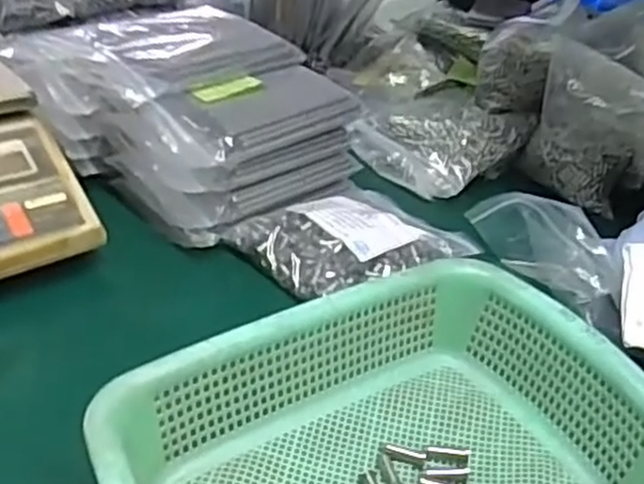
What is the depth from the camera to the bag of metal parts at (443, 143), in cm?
78.5
